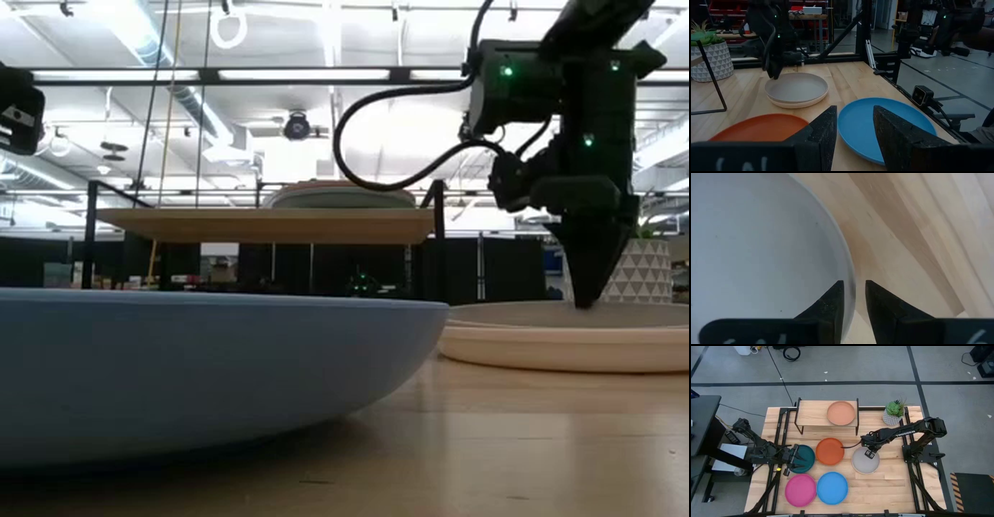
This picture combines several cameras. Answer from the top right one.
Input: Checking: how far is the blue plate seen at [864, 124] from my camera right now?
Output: about 35.0 centimeters
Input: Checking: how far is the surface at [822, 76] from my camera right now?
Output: about 61.2 centimeters
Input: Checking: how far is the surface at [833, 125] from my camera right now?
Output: about 8.5 centimeters
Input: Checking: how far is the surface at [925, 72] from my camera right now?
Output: about 294.7 centimeters
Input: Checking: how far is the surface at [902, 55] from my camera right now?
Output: about 85.3 centimeters
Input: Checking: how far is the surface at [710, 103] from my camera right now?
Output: about 42.3 centimeters
